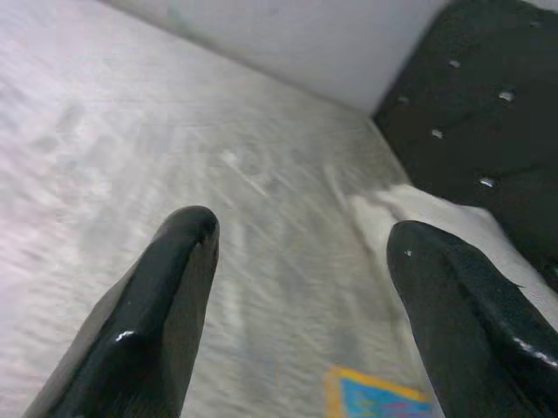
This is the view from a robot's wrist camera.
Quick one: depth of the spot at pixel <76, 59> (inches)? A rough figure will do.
32 in.
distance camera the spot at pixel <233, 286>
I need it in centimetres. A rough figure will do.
52 cm.
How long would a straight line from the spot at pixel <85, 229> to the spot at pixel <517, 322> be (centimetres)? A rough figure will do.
52 cm.
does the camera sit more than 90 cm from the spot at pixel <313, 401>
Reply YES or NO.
NO.
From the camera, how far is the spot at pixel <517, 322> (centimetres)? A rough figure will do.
6 cm.
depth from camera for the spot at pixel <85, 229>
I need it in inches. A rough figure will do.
19 in.
